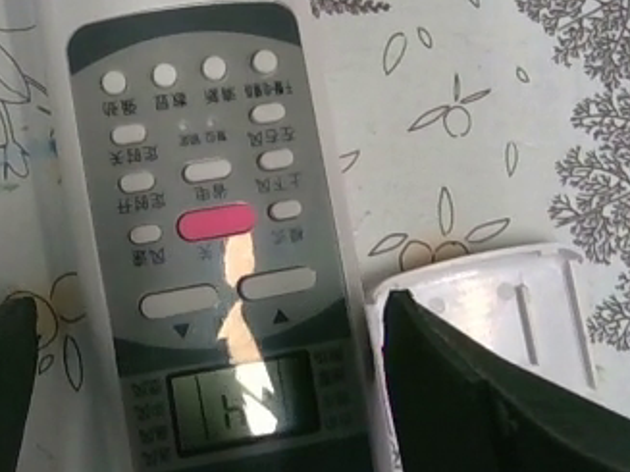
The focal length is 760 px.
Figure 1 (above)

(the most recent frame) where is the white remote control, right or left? Left
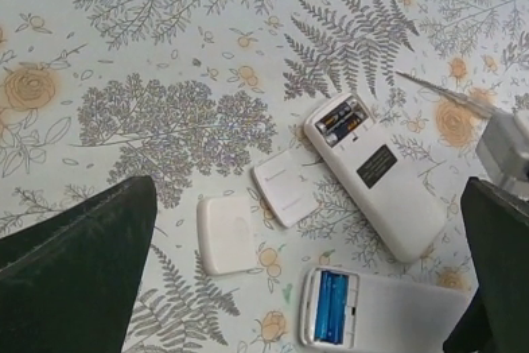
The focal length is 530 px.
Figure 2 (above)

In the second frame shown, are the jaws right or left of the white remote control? Left
